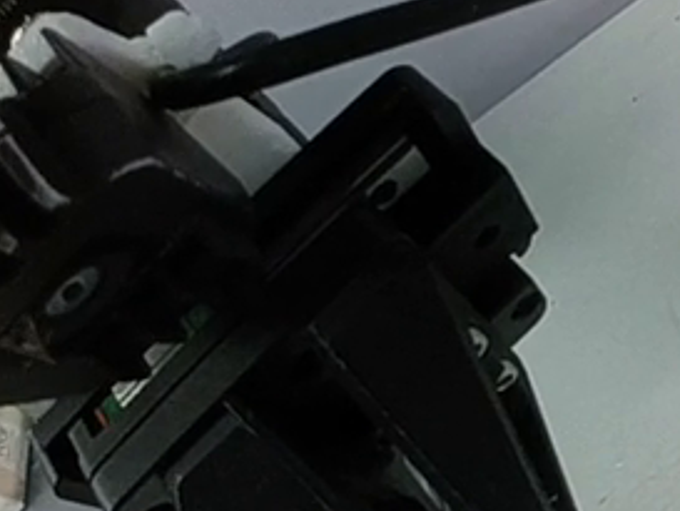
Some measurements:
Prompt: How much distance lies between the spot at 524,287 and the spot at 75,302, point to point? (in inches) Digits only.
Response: 4.4

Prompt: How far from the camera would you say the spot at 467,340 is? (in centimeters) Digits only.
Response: 13.4

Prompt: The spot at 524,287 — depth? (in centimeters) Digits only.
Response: 18.0

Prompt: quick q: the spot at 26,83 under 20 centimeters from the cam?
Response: yes

